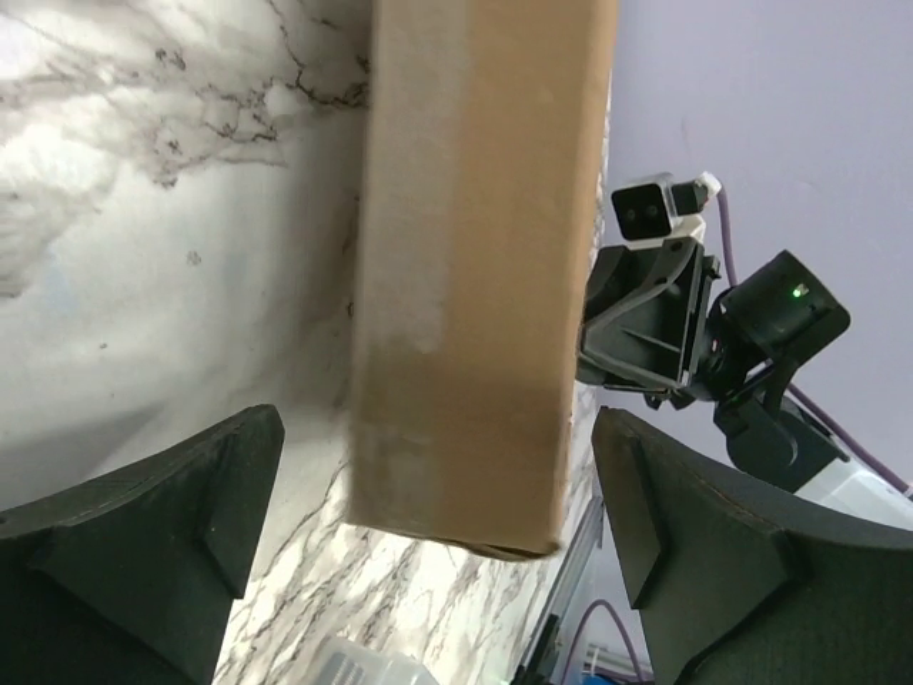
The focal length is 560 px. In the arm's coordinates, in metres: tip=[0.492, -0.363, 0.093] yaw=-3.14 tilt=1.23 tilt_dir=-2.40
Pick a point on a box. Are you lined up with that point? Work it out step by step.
Box: pixel (490, 93)
Where the gripper would land if lowered straight down: (245, 391)
Gap right in the picture ≈ 0.023 m
Gap up in the picture ≈ 0.087 m
Picture right, in the arm's axes = (cos(yaw), sin(yaw)) = (cos(-3.14), sin(-3.14)) = (-1.000, -0.002)
Picture up, in the arm's axes = (-sin(yaw), cos(yaw)) = (0.002, -1.000)
Move = gap right · picture right + gap up · picture up = 0.023 · (-1.000, -0.002) + 0.087 · (0.002, -1.000) = (-0.023, -0.087) m
Goal = tip + move = (0.492, -0.363) + (-0.023, -0.087) = (0.469, -0.450) m
Length of the move = √((-0.023)² + (-0.087)²) = 0.090 m
Lined up (within 0.02 m)? 0.090 ≥ 0.02, so no
